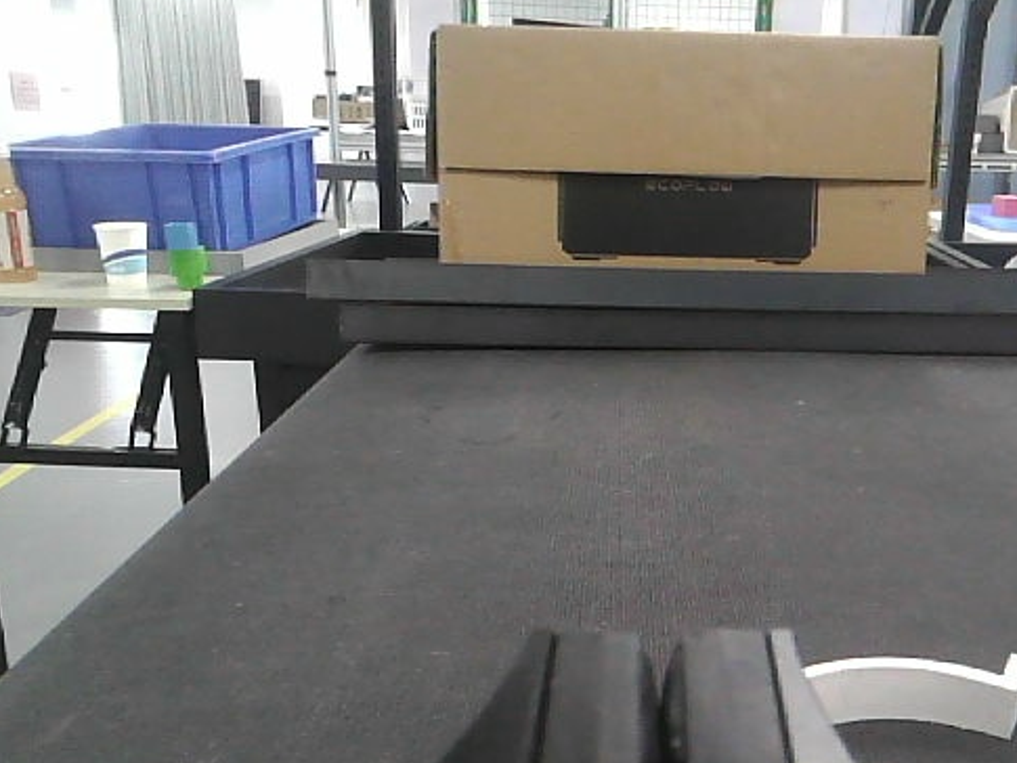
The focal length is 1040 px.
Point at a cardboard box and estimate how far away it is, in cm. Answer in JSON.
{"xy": [686, 147], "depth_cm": 93.8}
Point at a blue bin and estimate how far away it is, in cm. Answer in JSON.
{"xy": [152, 177], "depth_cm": 143.3}
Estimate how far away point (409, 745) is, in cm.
39.0
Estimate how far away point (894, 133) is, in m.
0.943
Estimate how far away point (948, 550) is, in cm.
56.5
